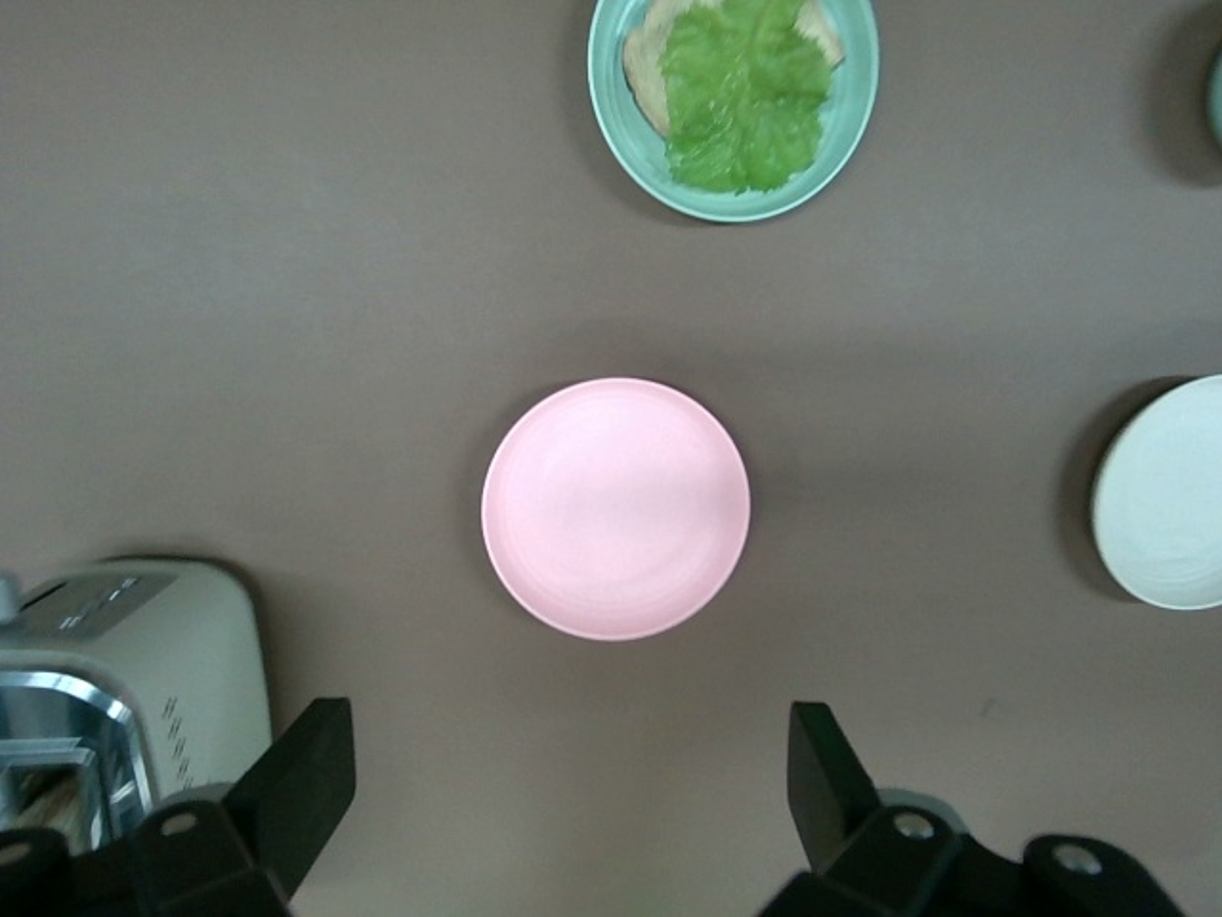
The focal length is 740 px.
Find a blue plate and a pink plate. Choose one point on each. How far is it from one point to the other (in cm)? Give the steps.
Blue plate: at (634, 142), depth ≈ 50.9 cm
Pink plate: at (617, 495), depth ≈ 56.8 cm
Gap across the image ≈ 24.6 cm
Depth gap = 56.8 − 50.9 = 5.9 cm
Distance = √(gap across the image² + depth gap²) = √(24.6² + 5.9²) = 25.3 cm
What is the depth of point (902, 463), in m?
0.59
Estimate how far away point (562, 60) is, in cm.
50.5
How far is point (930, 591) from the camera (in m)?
0.62
